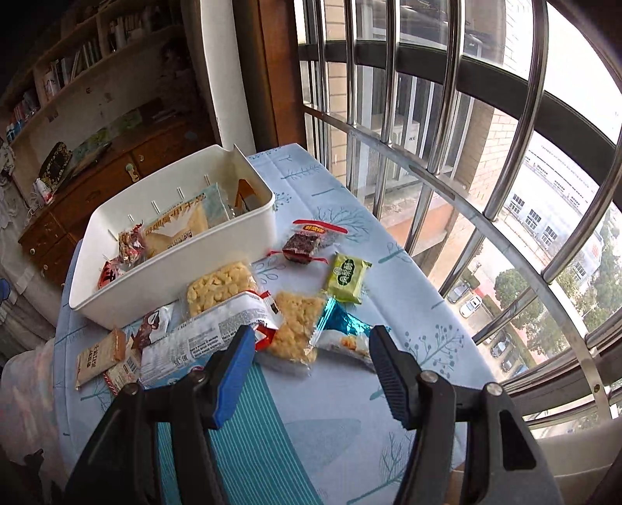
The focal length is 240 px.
**Estimate the camera's range to the blue foil wrapper. Roughly is fine.**
0.22 m

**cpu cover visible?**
nope

**Check whether the camera can see a long white wrapper.**
yep

